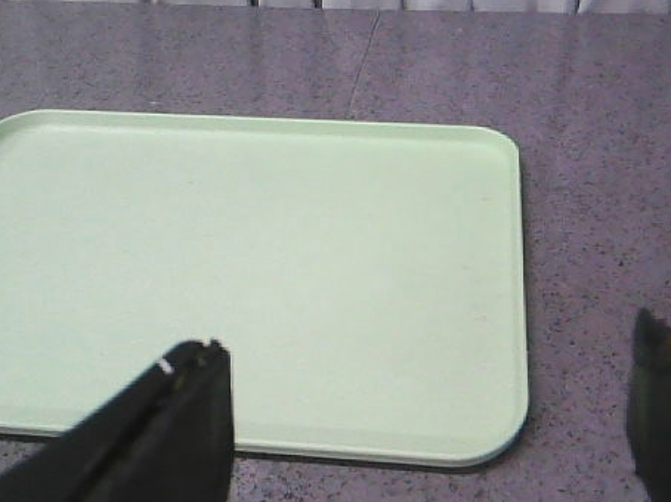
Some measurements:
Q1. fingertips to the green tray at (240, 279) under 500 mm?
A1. yes

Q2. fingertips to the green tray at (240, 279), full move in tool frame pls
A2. left 99 mm; down 117 mm; forward 259 mm

